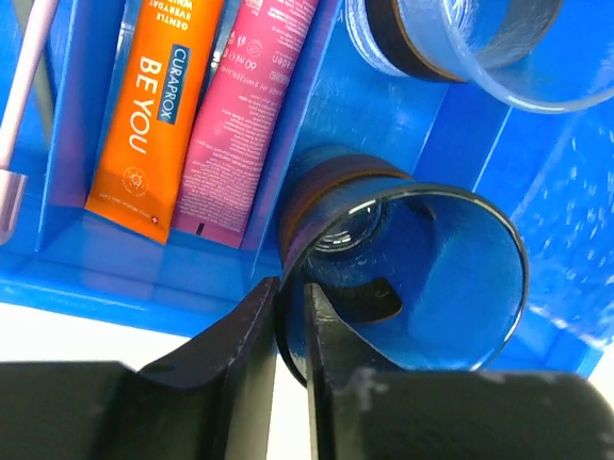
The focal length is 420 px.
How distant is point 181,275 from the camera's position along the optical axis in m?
0.18

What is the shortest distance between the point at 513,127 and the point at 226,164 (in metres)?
0.13

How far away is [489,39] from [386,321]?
124 millimetres

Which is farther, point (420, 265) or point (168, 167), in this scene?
point (168, 167)

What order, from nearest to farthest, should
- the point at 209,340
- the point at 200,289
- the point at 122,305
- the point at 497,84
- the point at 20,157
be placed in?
the point at 209,340 → the point at 497,84 → the point at 122,305 → the point at 200,289 → the point at 20,157

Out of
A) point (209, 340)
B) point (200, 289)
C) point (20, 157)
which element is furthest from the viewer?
point (20, 157)

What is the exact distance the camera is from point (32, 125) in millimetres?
192

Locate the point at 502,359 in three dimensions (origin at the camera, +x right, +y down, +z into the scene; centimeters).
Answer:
(9.8, 6.5, 20.6)

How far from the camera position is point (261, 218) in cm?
18.4

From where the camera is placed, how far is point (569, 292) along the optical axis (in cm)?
20.7

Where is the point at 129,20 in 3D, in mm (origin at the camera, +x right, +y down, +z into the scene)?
(-77, -90, 182)

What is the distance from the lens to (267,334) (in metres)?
0.11

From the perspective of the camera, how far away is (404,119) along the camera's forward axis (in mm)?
226

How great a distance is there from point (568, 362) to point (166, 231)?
20.6 cm

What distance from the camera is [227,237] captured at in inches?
8.39

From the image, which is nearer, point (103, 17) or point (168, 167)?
point (103, 17)

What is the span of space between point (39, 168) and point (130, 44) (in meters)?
0.07

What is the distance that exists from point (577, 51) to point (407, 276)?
0.10 meters

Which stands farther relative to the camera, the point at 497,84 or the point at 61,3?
the point at 61,3

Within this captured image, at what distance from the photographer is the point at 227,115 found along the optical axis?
0.602 feet

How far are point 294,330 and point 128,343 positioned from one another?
160 millimetres

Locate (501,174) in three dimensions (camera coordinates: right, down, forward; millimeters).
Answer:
(86, -25, 186)

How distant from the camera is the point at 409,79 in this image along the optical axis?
0.22 metres
